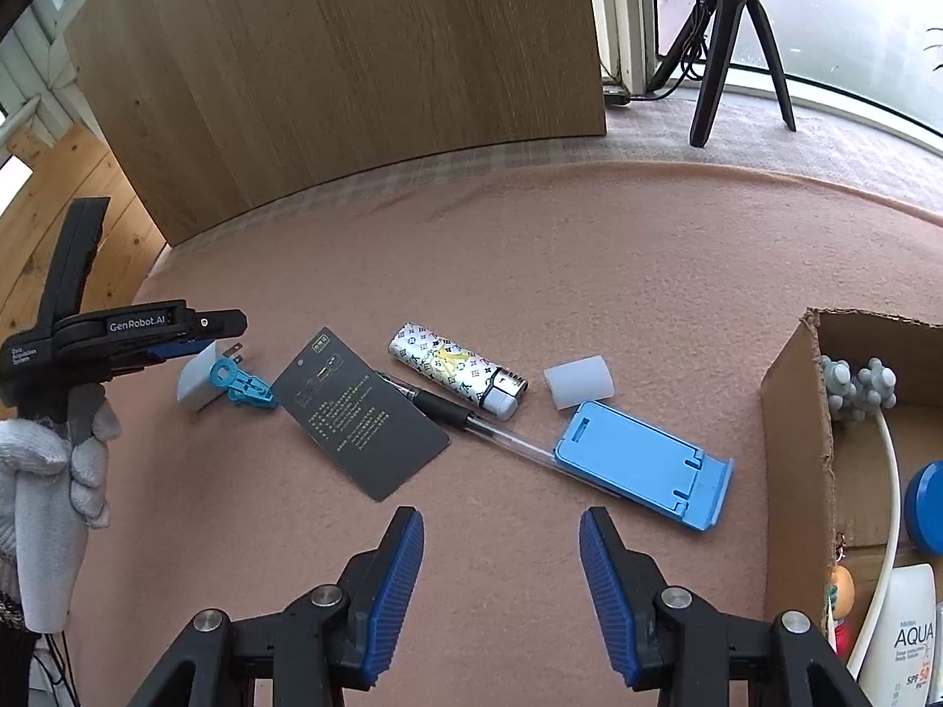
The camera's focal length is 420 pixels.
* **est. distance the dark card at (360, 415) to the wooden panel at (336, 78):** 300 millimetres
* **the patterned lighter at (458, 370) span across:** 22 millimetres
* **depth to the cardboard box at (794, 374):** 136 millimetres
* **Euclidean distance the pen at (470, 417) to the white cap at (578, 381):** 54 millimetres
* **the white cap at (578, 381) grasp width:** 20 millimetres
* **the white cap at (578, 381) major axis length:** 30 millimetres
